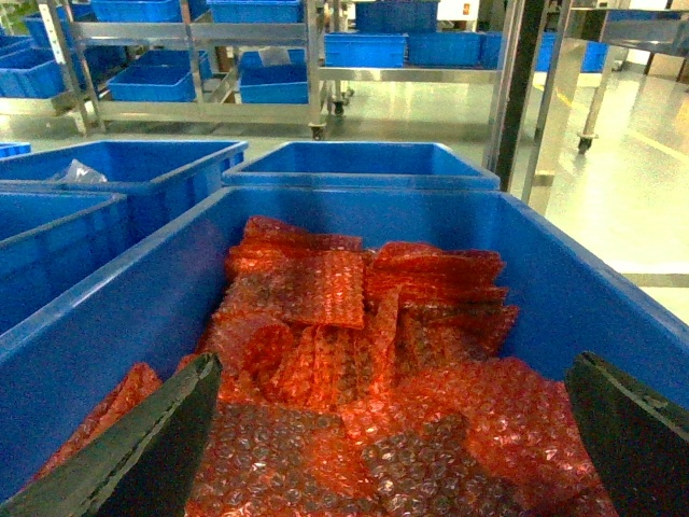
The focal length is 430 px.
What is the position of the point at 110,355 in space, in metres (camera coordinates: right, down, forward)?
(-0.151, 0.055, 0.270)

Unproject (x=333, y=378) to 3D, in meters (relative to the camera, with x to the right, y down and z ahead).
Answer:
(-0.014, 0.082, 0.320)

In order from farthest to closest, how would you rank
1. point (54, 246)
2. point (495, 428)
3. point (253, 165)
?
point (253, 165), point (54, 246), point (495, 428)

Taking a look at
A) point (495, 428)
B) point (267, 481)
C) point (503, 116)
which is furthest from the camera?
point (503, 116)

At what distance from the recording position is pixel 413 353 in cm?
37.9

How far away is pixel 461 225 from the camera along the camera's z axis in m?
0.541

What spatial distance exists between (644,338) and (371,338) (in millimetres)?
196

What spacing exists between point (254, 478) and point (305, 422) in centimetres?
5.0

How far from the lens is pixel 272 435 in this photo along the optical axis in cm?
24.8

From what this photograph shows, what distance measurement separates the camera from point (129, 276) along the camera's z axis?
0.967 feet

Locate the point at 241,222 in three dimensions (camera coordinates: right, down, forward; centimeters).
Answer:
(-13.5, -5.7, 53.2)

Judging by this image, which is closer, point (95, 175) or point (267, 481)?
point (267, 481)

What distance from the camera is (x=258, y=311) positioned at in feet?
1.281

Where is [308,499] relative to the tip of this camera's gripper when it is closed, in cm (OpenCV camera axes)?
(-3.1, 9.3, 11.4)

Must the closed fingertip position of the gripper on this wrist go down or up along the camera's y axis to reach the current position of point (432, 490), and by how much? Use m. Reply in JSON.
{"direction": "down", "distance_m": 0.093}

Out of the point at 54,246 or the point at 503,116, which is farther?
the point at 503,116

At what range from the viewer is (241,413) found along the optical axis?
0.849ft

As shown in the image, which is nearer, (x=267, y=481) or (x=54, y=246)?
(x=267, y=481)

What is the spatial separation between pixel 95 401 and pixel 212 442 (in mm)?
80

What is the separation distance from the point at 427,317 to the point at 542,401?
0.562 feet

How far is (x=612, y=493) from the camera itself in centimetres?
8.7

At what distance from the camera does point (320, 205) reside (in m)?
0.535

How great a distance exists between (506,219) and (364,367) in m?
0.258

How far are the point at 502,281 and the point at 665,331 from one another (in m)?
0.244

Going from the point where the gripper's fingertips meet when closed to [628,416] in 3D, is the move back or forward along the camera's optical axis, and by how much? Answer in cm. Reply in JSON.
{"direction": "back", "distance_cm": 1.9}

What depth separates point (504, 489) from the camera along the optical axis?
0.226 metres

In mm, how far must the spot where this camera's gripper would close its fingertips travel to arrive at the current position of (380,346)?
253
